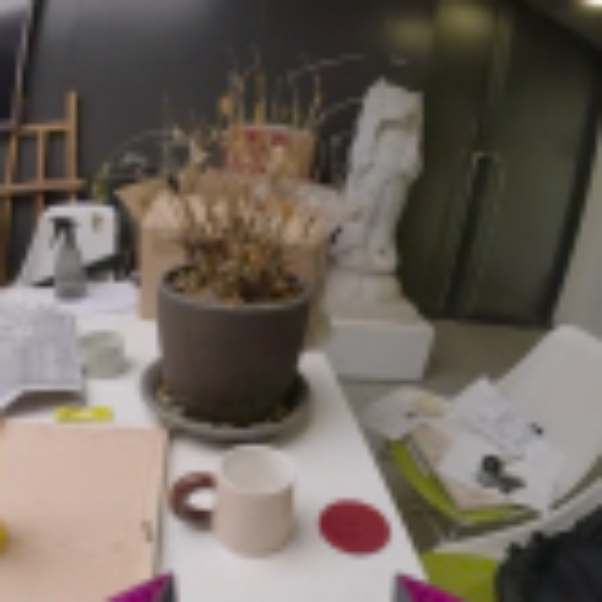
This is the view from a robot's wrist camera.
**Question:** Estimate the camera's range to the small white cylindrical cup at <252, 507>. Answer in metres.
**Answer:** The estimated depth of the small white cylindrical cup at <252, 507> from the camera is 0.448 metres.

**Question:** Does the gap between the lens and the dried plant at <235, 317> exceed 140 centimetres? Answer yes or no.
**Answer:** No

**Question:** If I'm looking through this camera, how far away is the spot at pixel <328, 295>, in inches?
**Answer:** Measured from the camera, the spot at pixel <328, 295> is 100.5 inches away.

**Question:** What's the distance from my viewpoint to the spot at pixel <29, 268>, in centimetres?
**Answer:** From the lens, the spot at pixel <29, 268> is about 186.7 centimetres away.

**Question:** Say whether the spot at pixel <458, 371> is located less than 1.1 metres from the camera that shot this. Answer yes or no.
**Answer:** No

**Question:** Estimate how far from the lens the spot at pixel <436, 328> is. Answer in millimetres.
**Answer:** The depth of the spot at pixel <436, 328> is 3438 millimetres.

